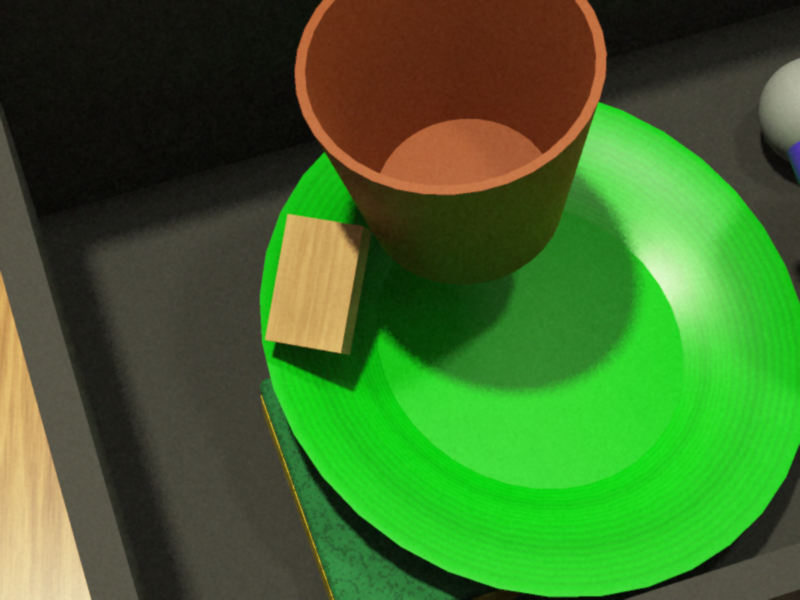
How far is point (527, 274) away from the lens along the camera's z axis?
671mm

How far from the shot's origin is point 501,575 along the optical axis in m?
0.61

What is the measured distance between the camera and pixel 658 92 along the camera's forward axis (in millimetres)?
730

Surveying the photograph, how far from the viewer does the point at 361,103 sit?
0.62m

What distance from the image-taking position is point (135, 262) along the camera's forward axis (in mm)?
695

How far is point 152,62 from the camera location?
25.15 inches

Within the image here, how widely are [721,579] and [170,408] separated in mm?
253

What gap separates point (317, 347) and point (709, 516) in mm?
139

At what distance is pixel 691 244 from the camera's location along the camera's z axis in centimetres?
68.3

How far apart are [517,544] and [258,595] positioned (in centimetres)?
9.0

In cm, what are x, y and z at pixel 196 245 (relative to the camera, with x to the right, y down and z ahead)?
(-7.3, -1.9, 69.9)

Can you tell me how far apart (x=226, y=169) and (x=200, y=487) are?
0.402ft

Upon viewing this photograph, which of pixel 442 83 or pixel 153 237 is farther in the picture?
pixel 153 237

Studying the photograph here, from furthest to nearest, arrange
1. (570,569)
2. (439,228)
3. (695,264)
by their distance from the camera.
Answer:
(695,264), (570,569), (439,228)

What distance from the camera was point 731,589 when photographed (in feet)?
1.55

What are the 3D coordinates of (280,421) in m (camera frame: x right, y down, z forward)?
(-0.039, 0.040, 0.644)

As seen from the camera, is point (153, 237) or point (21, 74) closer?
point (21, 74)
